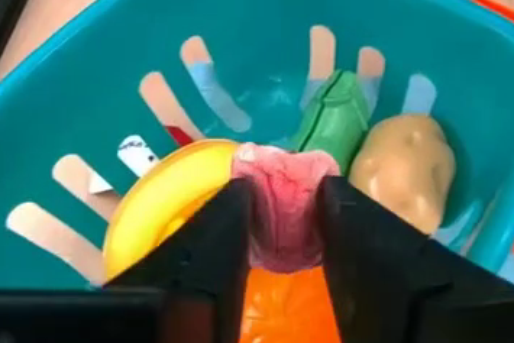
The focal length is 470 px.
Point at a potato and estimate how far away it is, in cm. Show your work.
Location: (401, 165)
Opposite edges: (368, 135), (449, 189)
Size in pixels = √((449 - 368)² + (189 - 135)²) = 97 px
True size ≈ 4.0 cm
Depth = focal length · true size / size in pixels = 470 · 4.0 / 97 = 19.4 cm
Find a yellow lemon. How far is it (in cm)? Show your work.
Location: (168, 207)
Opposite edges: (104, 253), (227, 141)
Size in pixels = √((227 - 104)² + (253 - 141)²) = 166 px
True size ≈ 7.5 cm
Depth = focal length · true size / size in pixels = 470 · 7.5 / 166 = 21.2 cm
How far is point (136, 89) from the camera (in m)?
0.211
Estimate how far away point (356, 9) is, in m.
0.197
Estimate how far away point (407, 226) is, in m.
0.079
